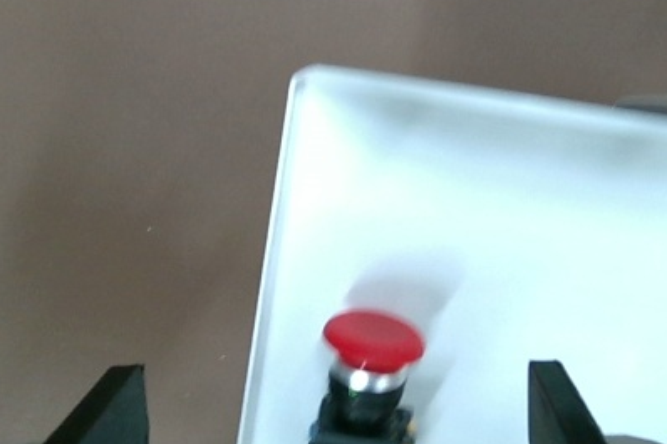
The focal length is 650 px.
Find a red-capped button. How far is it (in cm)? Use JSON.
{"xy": [372, 340], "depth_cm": 23.9}
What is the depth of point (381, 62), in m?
0.403
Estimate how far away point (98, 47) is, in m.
0.400
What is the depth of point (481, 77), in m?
0.404
